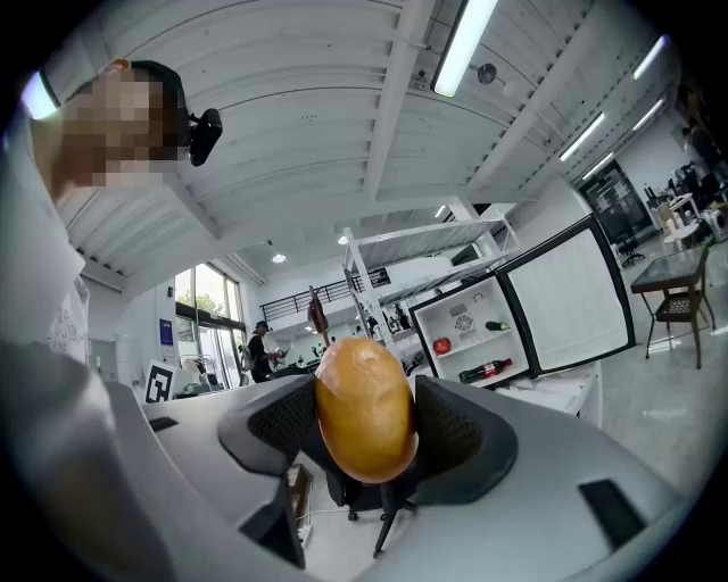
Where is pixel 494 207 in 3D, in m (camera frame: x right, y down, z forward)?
(3.287, -2.110, 3.511)

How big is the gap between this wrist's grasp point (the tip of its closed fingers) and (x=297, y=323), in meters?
6.61

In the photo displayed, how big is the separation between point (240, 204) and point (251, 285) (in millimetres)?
5574

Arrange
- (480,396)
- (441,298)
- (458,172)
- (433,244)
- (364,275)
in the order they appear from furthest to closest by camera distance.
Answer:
(458,172) → (433,244) → (364,275) → (441,298) → (480,396)

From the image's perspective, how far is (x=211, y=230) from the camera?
1423mm

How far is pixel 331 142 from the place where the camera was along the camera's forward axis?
1293 mm

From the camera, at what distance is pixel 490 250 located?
2.02m

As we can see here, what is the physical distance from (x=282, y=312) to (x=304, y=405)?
22.736 feet

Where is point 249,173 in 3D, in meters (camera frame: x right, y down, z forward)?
(-1.065, -1.088, 1.238)

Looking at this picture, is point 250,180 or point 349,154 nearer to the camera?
point 250,180

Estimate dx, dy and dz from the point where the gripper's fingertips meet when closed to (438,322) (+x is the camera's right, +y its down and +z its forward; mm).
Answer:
(407, 120, 776)

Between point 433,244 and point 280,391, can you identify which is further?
point 433,244

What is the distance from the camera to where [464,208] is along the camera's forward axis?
86.35 inches

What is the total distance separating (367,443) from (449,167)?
293.7cm

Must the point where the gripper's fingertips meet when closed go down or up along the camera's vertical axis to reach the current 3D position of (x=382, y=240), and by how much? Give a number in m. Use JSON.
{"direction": "up", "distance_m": 0.434}

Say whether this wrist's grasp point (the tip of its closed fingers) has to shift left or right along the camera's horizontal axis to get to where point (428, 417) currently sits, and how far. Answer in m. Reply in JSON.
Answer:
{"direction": "right", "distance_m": 0.045}

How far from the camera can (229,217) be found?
156.3 cm

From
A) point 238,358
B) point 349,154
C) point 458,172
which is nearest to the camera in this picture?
point 349,154

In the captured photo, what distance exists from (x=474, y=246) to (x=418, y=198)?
1072 millimetres

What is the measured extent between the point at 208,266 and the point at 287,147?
496.3cm

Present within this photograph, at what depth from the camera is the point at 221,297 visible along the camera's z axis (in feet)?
14.57

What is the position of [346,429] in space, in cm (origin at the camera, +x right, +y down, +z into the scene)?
(-1.1, 8.2, 8.5)

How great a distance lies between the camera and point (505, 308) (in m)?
0.59

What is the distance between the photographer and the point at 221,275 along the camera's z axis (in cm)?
473.2

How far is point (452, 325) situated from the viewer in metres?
0.85

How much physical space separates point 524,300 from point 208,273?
6.30 metres

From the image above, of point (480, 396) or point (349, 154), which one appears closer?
point (480, 396)
